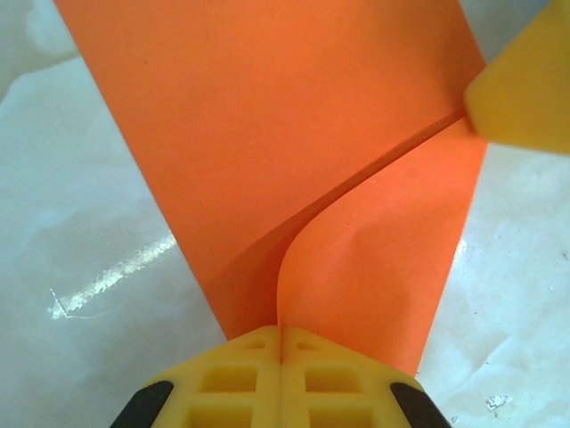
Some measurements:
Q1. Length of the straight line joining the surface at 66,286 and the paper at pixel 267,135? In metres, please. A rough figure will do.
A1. 0.06 m

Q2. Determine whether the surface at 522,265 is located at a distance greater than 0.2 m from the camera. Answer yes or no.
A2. no

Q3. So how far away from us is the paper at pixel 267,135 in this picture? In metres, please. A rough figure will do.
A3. 0.09 m

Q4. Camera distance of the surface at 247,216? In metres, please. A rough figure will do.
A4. 0.09 m

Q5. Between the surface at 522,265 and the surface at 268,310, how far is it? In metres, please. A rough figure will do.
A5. 0.08 m

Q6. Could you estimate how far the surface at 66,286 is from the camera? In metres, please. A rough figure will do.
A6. 0.09 m

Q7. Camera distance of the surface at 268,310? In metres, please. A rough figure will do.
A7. 0.09 m

